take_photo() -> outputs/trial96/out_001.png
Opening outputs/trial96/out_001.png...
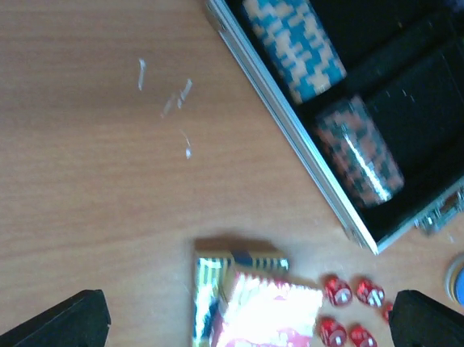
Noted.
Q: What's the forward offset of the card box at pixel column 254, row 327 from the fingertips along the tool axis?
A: 0.077 m
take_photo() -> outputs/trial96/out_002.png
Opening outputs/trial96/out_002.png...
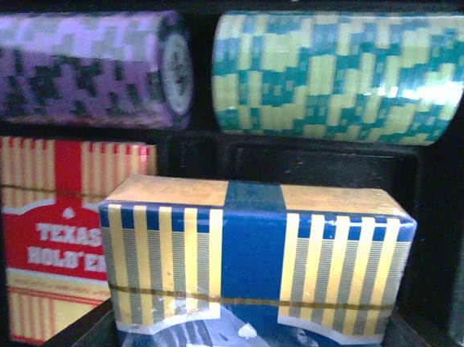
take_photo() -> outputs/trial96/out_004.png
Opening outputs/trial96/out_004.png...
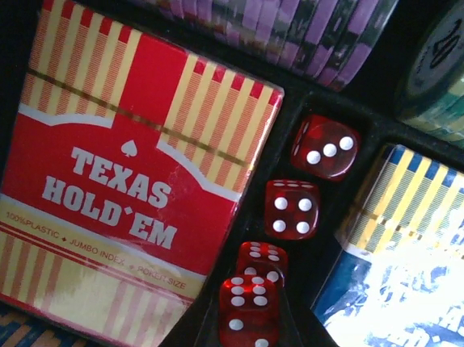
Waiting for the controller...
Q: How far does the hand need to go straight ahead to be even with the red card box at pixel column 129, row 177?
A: 0.008 m
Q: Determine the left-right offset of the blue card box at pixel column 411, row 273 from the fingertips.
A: 0.046 m right
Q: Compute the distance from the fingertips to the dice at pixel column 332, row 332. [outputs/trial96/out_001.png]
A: 0.188 m
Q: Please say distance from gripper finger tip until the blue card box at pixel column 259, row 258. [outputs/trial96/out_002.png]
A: 0.036 m
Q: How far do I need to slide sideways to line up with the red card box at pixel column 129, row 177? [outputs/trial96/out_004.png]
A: 0.033 m left
